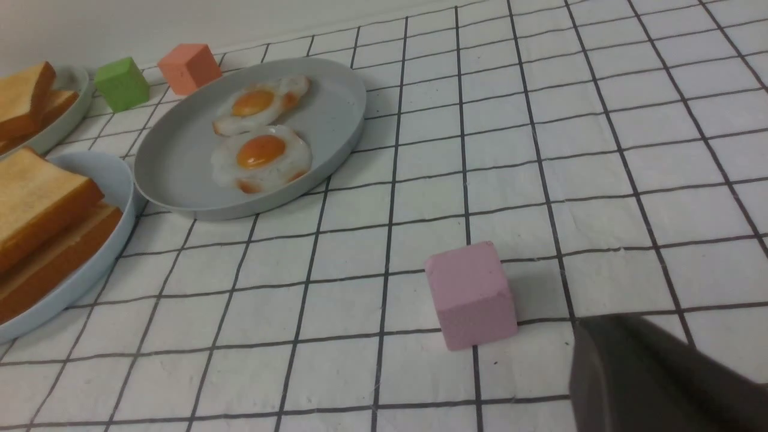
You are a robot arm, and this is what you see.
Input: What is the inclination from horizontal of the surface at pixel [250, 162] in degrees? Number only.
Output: 7
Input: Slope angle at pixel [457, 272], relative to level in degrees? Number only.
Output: 2
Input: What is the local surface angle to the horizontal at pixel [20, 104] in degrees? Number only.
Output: 2
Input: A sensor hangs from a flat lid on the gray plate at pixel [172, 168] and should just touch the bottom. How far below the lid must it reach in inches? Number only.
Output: 0.7
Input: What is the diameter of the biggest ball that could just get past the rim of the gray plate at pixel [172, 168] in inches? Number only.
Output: 7.0
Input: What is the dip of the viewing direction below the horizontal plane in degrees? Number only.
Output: 43
